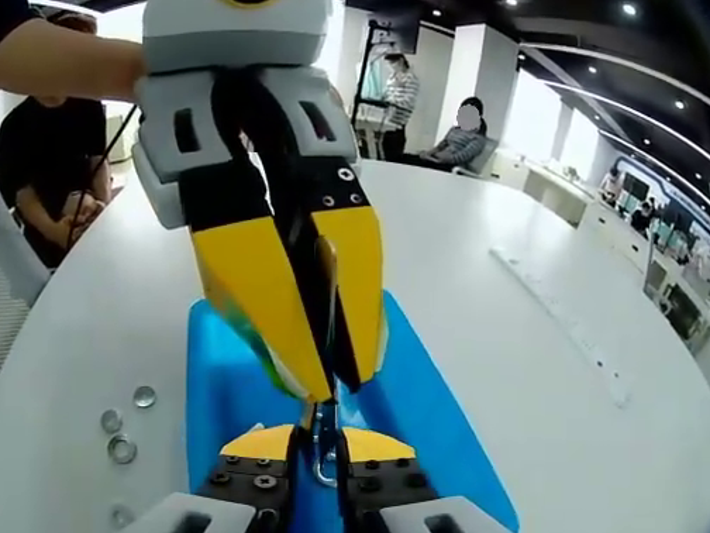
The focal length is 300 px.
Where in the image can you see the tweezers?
(321, 418)

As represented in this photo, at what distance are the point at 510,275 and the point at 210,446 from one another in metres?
0.393

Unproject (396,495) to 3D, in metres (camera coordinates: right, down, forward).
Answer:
(0.013, 0.060, 0.062)

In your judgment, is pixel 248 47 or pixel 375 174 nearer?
pixel 248 47

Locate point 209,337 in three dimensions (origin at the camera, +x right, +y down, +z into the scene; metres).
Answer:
(-0.080, 0.039, 0.147)

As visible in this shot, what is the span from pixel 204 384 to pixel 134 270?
197 millimetres

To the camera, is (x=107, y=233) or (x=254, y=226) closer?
(x=254, y=226)

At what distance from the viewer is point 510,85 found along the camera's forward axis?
3.408 metres

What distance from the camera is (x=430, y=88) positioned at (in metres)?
3.753

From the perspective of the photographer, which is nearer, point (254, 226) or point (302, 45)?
point (254, 226)

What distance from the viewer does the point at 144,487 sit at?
0.302 feet

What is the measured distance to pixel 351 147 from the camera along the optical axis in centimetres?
10.0

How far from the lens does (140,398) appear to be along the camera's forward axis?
0.135m

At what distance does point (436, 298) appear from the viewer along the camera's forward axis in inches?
11.33

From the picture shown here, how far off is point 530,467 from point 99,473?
0.892 feet

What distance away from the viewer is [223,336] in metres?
0.158

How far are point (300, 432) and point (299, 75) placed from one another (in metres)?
0.146

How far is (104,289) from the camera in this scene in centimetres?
20.1
